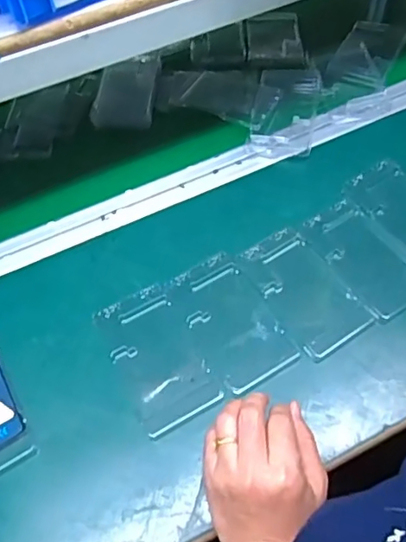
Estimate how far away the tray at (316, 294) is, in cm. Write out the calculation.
Edges: (257, 245), (345, 344)
Real span ≈ 13.0 cm
Span in pixels = sqrt((345 - 257)^2 + (344 - 245)^2) = 132 px
Focal length ≈ 540 px
Distance from the camera = focal length * real span / span in pixels = 540 * 13.0 / 132 = 53.2 cm
